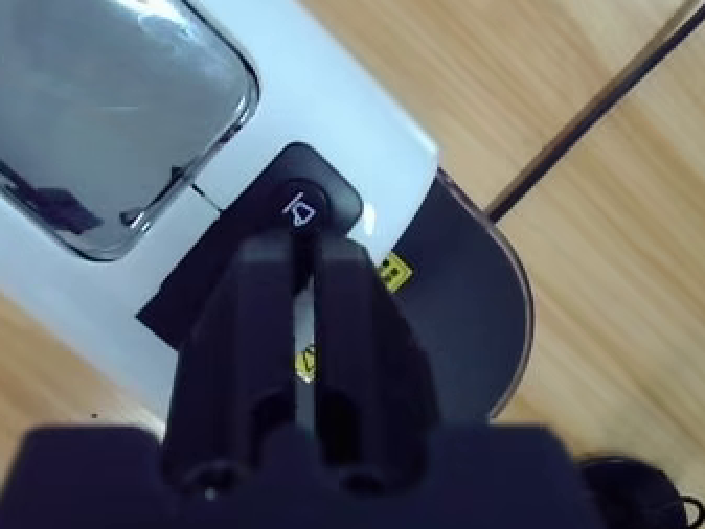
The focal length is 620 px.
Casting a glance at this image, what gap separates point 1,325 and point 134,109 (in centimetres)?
25.4

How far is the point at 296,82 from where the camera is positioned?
123 mm

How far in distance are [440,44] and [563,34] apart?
0.07m

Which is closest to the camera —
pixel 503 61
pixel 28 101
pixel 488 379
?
pixel 28 101

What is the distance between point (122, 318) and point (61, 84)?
4.6 cm

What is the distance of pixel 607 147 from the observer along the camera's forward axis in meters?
0.38

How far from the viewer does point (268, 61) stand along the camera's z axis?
0.12 m

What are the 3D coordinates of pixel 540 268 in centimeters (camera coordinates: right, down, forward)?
(10.9, 0.3, 37.6)

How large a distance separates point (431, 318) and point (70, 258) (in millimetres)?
105

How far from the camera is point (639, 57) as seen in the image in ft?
1.23

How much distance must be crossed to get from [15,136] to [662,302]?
381 millimetres

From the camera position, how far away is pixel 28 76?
0.11 metres

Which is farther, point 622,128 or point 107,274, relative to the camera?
point 622,128

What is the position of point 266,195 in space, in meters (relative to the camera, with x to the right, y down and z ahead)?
(-0.017, -0.013, 0.119)

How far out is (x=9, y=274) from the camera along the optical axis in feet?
0.39

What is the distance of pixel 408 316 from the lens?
0.18 meters

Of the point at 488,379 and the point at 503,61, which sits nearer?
the point at 488,379

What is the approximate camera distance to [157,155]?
0.11 m

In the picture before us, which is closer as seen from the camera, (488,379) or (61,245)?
(61,245)

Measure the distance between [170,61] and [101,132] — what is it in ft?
0.06

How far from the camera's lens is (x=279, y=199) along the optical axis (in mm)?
119

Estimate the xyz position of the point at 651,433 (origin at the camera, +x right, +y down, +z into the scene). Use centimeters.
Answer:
(18.5, 10.6, 40.4)

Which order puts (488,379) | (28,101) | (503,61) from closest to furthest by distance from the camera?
1. (28,101)
2. (488,379)
3. (503,61)
